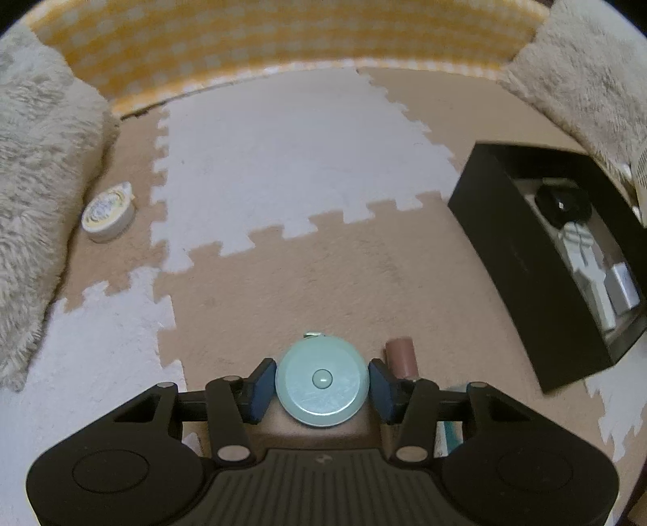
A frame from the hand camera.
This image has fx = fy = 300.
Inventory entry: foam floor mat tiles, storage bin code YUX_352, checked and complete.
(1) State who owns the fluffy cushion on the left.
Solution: Can't tell from the photo.
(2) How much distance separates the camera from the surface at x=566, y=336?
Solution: around 13.9 cm
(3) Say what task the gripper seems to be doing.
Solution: Gripping a round mint-green object
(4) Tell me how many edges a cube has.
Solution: A cube has 12 edges.
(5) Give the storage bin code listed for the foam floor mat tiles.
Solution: The storage bin code is YUX_352.
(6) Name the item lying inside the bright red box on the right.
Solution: The box is black, not red; it holds several small items.
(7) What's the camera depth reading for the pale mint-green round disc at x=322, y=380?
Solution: around 13.5 cm
